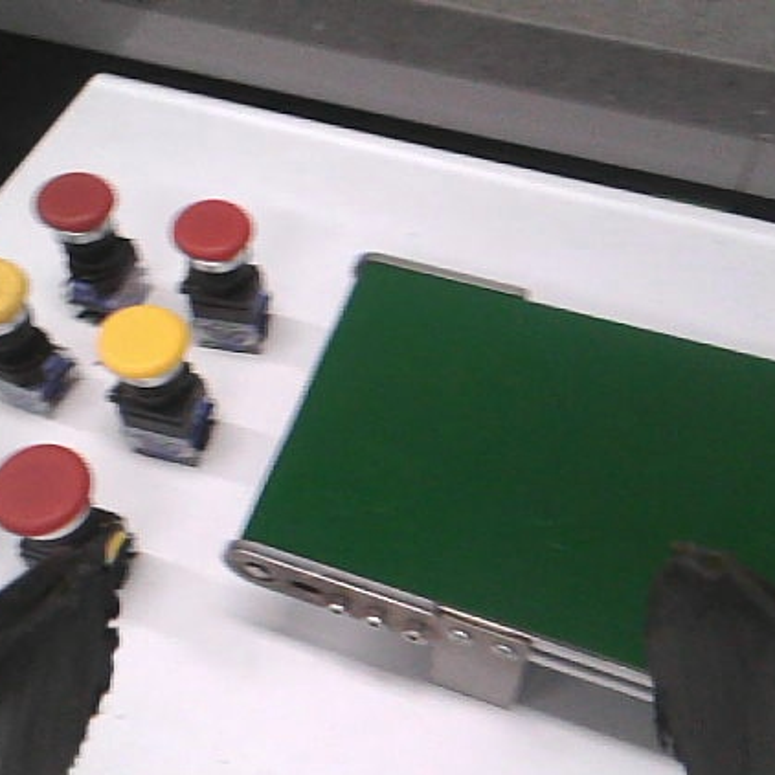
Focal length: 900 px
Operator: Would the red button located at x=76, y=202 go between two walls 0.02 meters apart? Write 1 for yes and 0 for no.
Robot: 0
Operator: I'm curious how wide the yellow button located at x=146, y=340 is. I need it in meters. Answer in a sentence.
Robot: The real width of the yellow button located at x=146, y=340 is roughly 0.037 meters.
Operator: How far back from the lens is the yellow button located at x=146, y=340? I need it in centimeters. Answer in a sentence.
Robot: The camera sees the yellow button located at x=146, y=340 at a depth of 38.6 centimeters.
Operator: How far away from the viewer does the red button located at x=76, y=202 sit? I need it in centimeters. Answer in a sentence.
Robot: The red button located at x=76, y=202 is at a depth of 44.6 centimeters.
